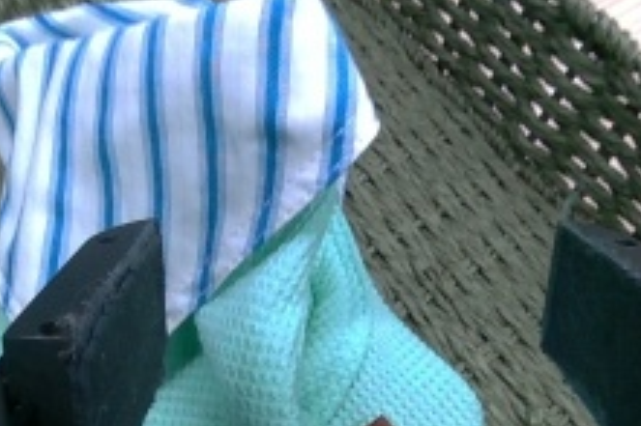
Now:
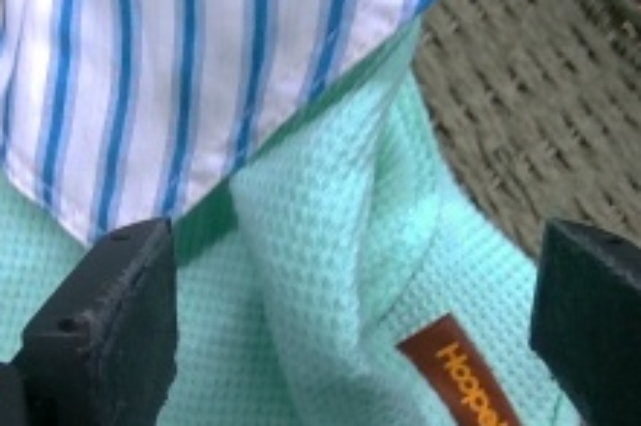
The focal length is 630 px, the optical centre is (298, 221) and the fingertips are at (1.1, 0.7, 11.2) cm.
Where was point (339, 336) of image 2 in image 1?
out of view
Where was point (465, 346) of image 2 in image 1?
out of view
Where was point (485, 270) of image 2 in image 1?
[412, 377]
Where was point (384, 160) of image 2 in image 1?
[322, 289]
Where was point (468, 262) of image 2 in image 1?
[397, 370]
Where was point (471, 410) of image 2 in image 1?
out of view
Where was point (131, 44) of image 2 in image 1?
[113, 211]
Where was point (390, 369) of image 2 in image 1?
out of view
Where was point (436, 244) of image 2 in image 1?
[369, 357]
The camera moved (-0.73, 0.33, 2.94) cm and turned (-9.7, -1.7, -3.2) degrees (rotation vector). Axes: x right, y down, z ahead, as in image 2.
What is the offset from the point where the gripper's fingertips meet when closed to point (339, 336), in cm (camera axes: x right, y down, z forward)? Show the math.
In image 1: out of view, so can't triangulate
Estimated depth ≈ 10.4 cm
Right of the camera = (x - centre x) · depth / focal length = (339 - 298) · 10.4 / 630 = 0.7 cm
Down from the camera = (y - centre y) · depth / focal length = (336 - 221) · 10.4 / 630 = 1.9 cm
Offset = (right, down, depth) - fingertips = (0.7, 1.9, 10.4) - (1.1, 0.7, 11.2) = (-0.4, 1.2, -0.8) cm
Between the fingers? yes
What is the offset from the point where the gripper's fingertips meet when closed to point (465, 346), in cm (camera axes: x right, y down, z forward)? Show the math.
In image 1: out of view, so can't triangulate
Estimated depth ≈ 12.2 cm
Right of the camera = (x - centre x) · depth / focal length = (465 - 298) · 12.2 / 630 = 3.2 cm
Down from the camera = (y - centre y) · depth / focal length = (346 - 221) · 12.2 / 630 = 2.4 cm
Offset = (right, down, depth) - fingertips = (3.2, 2.4, 12.2) - (1.1, 0.7, 11.2) = (2.1, 1.7, 1.0) cm
Between the fingers? no
